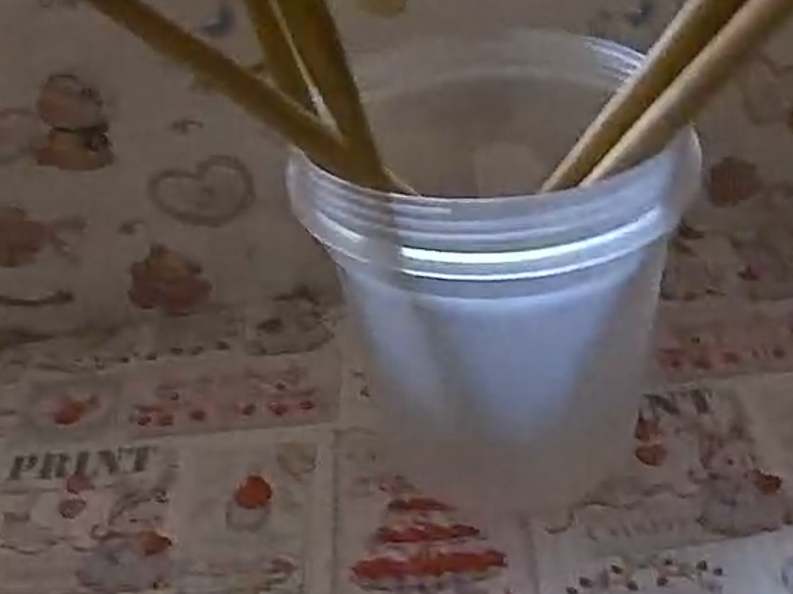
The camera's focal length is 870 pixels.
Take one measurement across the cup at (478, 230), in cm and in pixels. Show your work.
Actual span ≈ 12.9 cm
Opposite edges: (414, 478), (530, 31)
Span in pixels = √((530 − 414)² + (478 − 31)²) = 462 px
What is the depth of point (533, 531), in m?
0.23
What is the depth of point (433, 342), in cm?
19.2
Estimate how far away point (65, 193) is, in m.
0.28
